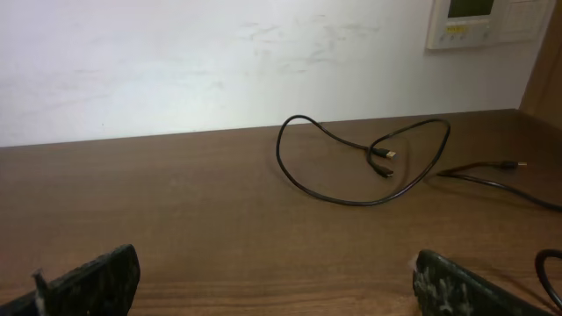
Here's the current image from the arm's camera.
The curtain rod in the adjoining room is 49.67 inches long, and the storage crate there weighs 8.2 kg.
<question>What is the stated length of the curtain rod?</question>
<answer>The stated length of the curtain rod is 49.67 inches.</answer>
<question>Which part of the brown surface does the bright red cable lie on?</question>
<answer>The cable lying on the brown surface is black, not bright red.</answer>
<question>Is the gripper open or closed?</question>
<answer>The gripper is open.</answer>
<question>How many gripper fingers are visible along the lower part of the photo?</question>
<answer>Two gripper fingers are visible.</answer>
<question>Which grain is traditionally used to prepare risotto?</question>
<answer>Short-grain rice, such as Arborio</answer>
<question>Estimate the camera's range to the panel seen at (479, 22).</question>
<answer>Roughly 532 millimeters from the viewpoint.</answer>
